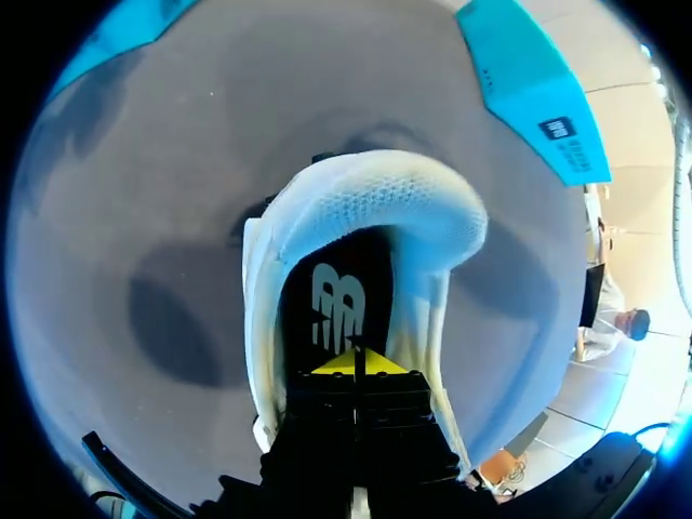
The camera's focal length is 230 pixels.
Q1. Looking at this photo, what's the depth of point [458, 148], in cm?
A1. approx. 19.5 centimeters

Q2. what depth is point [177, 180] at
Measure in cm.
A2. approx. 10.6 centimeters

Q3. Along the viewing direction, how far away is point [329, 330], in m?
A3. approx. 0.108 meters

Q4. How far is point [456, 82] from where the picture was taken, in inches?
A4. approx. 7.7 inches

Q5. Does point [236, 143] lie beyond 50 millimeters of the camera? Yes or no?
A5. yes

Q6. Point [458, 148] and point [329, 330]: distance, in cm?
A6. approx. 21.0 centimeters

